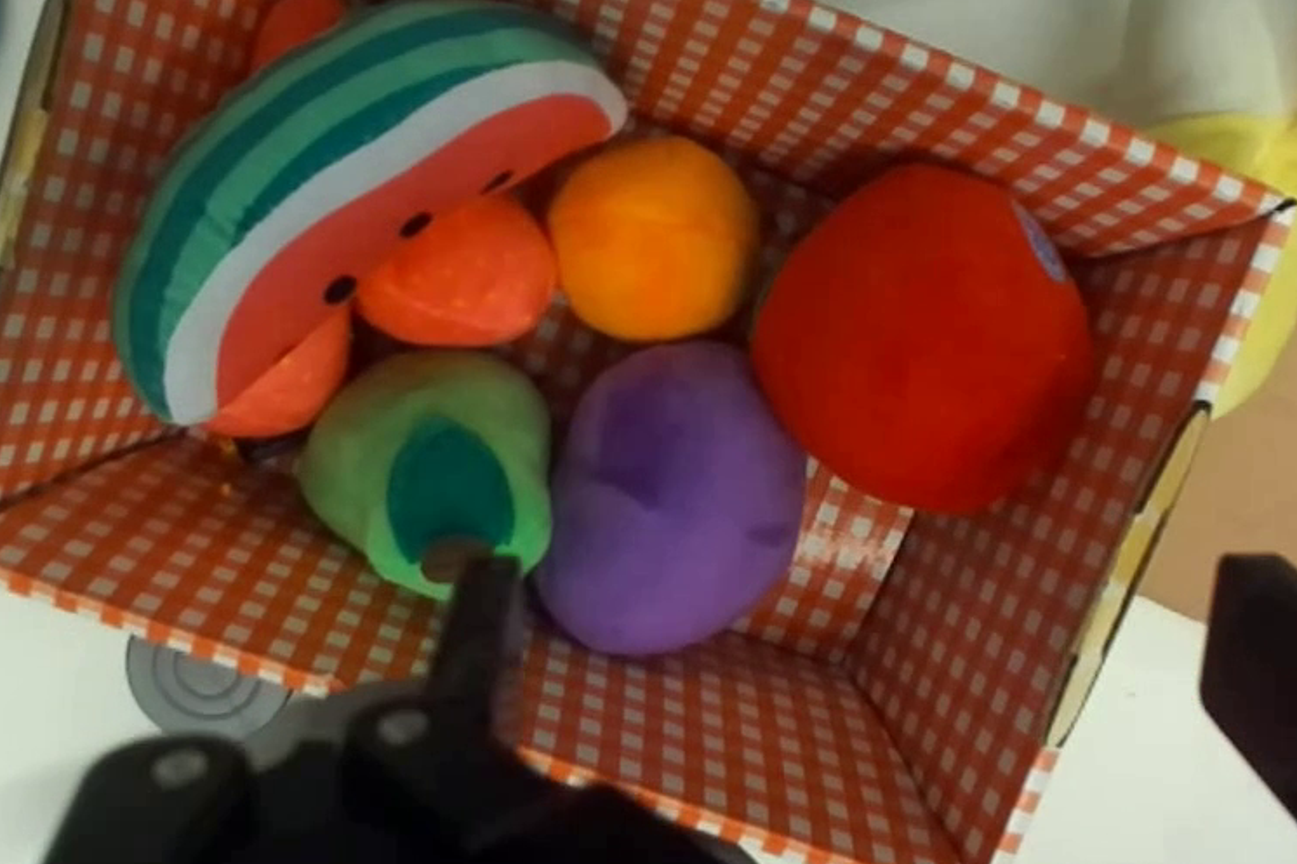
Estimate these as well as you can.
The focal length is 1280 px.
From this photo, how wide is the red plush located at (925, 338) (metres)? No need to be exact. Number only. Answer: 0.07
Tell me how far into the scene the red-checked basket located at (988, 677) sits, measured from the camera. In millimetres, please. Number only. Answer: 317
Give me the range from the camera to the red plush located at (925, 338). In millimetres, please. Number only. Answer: 281
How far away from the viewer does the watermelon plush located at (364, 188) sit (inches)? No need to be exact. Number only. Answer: 10
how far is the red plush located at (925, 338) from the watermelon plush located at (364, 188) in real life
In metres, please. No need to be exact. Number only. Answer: 0.13
